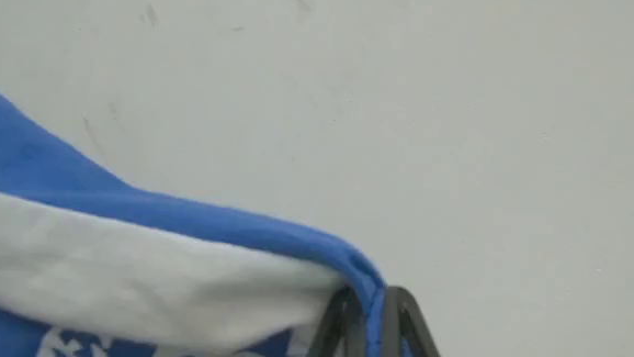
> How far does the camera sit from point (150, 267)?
About 12.9 centimetres from the camera.
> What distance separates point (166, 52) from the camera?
About 37.3 centimetres from the camera.
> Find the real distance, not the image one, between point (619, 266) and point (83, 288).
Somewhere around 27.2 centimetres.
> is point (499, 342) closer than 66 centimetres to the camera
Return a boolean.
true
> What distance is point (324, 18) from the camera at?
Approximately 34.2 centimetres.
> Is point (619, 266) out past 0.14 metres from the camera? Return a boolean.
true
